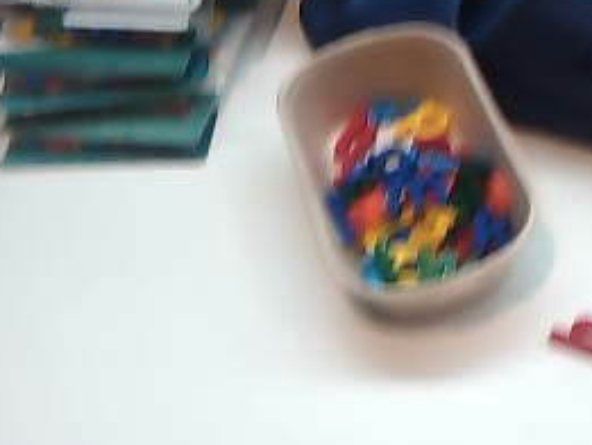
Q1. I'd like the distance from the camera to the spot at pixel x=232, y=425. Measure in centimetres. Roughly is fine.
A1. 52 cm

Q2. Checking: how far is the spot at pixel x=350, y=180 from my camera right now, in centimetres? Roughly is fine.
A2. 58 cm

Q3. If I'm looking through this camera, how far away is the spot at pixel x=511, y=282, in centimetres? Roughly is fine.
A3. 55 cm

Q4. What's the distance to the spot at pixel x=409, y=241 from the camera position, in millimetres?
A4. 553 mm

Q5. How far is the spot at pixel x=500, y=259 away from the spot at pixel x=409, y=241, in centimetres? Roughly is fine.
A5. 7 cm

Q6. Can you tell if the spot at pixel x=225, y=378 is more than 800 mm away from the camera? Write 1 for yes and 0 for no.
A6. 0

